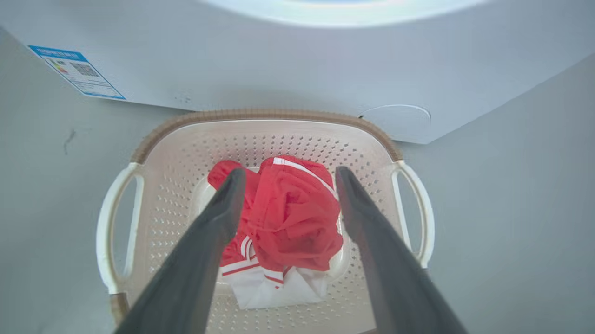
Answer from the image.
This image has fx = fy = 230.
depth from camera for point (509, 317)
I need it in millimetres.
364 mm
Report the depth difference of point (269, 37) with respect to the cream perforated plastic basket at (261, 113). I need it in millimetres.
-41 mm
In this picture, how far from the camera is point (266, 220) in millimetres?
259 mm
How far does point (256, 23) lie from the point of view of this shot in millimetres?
205 mm
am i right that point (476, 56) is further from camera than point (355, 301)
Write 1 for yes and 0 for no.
0
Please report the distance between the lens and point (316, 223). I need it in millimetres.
240 mm
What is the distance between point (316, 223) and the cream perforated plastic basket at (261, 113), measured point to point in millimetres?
136 mm
